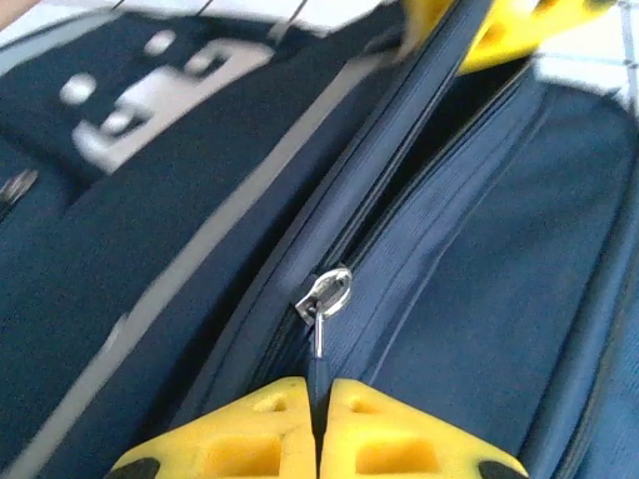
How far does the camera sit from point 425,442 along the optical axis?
71 millimetres

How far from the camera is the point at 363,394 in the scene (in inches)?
3.32

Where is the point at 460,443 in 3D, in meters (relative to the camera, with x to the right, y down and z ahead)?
(0.020, 0.028, 0.070)

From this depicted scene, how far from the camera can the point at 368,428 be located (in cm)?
7.4

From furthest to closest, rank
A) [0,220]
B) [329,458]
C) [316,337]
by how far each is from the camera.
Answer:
1. [0,220]
2. [316,337]
3. [329,458]

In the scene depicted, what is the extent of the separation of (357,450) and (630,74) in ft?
1.448

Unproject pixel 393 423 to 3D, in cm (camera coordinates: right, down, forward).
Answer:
(1.1, 2.8, 7.5)

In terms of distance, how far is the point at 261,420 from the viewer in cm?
7.5

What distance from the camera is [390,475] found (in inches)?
2.45

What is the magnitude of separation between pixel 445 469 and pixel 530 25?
10.5 centimetres

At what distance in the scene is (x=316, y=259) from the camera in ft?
0.336

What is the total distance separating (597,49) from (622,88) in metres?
0.055

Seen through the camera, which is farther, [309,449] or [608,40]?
[608,40]

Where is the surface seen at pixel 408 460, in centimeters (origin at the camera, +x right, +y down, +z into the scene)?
(1.3, 3.3, 7.4)

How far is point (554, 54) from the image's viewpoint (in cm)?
42.2

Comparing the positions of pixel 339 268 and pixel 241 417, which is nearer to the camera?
pixel 241 417

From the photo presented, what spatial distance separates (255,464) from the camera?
0.241 feet

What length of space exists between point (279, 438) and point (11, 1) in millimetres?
655

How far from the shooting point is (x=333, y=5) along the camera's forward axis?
19.44 inches

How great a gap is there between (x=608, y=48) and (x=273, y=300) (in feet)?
1.474

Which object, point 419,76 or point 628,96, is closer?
point 419,76

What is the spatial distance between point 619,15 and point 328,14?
0.269 metres

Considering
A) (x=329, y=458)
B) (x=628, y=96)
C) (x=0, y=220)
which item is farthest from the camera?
(x=628, y=96)
